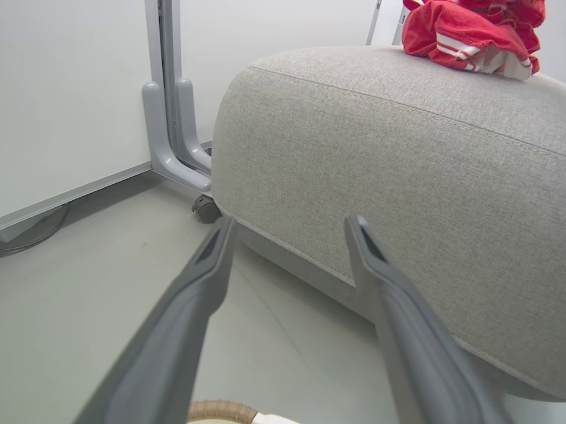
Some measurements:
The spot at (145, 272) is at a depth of 49.7 cm.
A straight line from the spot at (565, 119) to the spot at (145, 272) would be 57.8 cm long.
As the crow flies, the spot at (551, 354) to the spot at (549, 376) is 3.3 cm.
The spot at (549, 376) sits 26.5 cm from the camera.
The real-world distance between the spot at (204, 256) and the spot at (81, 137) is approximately 53.6 cm.
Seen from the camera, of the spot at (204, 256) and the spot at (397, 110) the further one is the spot at (397, 110).
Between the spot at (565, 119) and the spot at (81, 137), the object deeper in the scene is the spot at (81, 137).
